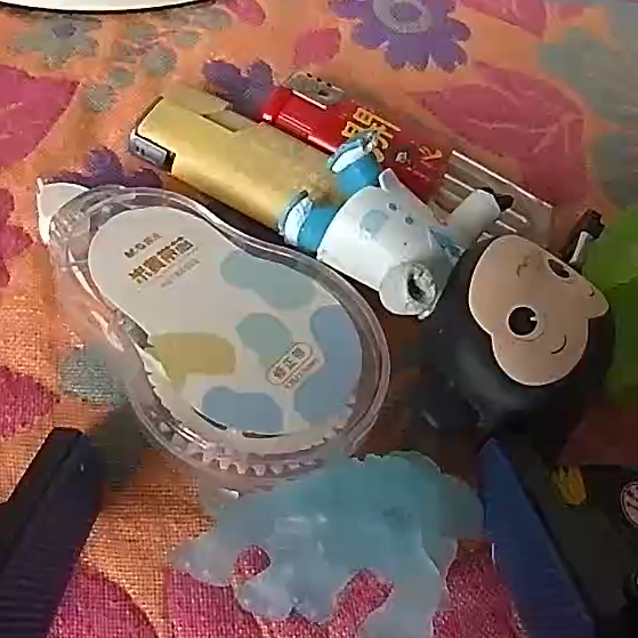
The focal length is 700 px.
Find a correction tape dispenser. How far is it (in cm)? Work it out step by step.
Position in the image: (249, 361)
Edges: (53, 270), (370, 427)
Span in pixels = √((370 - 53)² + (427 - 270)²) = 354 px
Actual span ≈ 6.5 cm
Depth = focal length × actual span / span in pixels = 700 × 6.5 / 354 = 12.9 cm
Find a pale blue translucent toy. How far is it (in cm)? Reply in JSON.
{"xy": [389, 515], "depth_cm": 11.3}
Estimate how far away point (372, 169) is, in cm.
13.5
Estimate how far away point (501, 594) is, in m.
0.120
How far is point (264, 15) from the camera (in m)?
0.202
